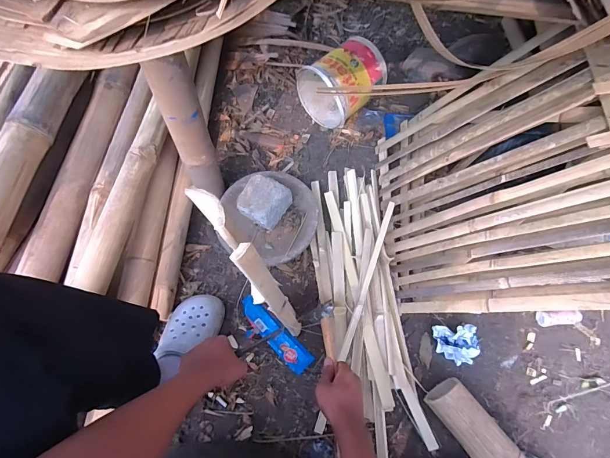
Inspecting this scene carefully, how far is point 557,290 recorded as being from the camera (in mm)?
550

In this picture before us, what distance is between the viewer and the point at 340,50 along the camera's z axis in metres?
0.886

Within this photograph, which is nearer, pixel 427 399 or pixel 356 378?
pixel 356 378

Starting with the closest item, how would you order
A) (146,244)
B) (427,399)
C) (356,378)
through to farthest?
1. (356,378)
2. (427,399)
3. (146,244)

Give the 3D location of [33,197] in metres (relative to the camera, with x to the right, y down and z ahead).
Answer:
(-0.555, -0.064, 0.713)

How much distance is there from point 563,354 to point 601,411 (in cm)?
12.3

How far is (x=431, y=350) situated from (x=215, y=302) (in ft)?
1.636

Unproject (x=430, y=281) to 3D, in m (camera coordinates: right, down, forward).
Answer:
(0.276, 0.114, 0.735)

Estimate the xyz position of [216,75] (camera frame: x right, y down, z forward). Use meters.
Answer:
(-0.258, -0.447, 1.000)

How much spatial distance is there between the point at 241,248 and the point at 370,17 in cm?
118.4

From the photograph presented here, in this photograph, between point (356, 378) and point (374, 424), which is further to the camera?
point (374, 424)

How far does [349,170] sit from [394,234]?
21.3 centimetres

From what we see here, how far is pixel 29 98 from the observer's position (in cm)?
70.0

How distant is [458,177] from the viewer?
2.329ft

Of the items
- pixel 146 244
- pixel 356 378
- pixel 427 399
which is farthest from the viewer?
pixel 146 244

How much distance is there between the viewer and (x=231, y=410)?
2.388 ft

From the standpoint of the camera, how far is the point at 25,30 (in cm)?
27.1

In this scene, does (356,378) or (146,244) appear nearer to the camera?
(356,378)

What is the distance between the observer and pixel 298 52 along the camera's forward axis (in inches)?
43.54

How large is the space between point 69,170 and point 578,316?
115.8 centimetres

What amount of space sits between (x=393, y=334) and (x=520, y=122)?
49.6 cm

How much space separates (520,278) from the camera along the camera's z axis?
56.4cm

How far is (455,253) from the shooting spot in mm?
693
